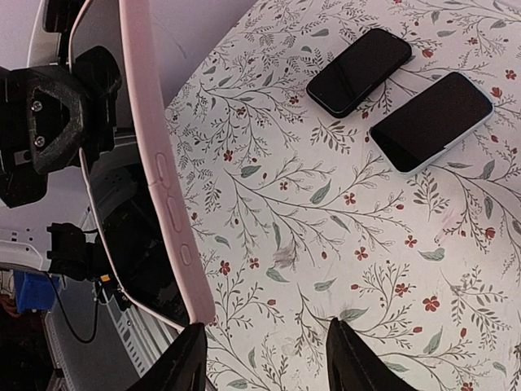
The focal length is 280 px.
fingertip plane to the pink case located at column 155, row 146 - 17 mm.
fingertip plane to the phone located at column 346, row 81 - 294 mm.
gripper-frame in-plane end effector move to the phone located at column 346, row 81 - 108 mm to the right / 79 mm up.
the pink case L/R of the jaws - Left.
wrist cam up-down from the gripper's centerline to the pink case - 66 mm up.
